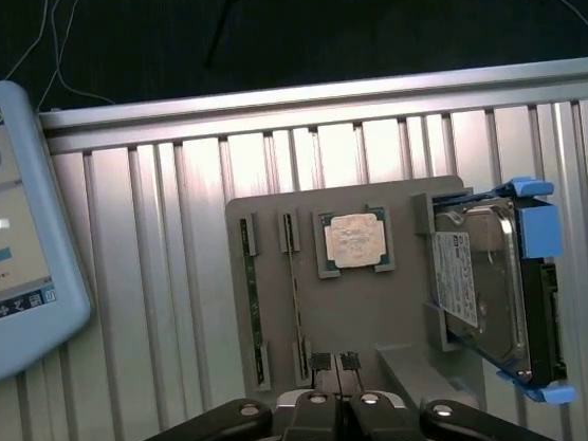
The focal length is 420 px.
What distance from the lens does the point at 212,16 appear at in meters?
1.217

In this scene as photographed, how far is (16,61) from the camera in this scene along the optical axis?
4.069 ft

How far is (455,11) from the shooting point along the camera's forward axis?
1.212 m

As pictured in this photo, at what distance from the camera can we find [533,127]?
0.371m

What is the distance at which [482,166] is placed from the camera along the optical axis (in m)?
0.367

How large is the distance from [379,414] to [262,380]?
10.36 inches

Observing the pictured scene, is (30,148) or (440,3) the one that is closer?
(30,148)

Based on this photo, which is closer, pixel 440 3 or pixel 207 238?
pixel 207 238

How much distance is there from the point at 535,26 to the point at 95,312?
140.0 centimetres

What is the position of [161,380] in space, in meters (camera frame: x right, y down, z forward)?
(-0.116, 0.140, 0.365)

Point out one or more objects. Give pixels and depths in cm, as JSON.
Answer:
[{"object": "processor", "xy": [353, 241], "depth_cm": 34.4}, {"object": "ram", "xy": [250, 297], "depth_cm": 34.4}, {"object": "grey tray", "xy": [394, 317], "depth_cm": 35.5}]

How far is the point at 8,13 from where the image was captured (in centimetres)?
125.0

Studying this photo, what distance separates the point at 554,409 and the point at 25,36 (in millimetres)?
1524

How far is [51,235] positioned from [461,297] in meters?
0.316

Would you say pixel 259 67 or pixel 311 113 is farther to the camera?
pixel 259 67

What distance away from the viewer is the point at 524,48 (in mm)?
1210

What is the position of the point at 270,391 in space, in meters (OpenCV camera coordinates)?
(-0.020, 0.147, 0.354)

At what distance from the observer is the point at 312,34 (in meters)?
1.202
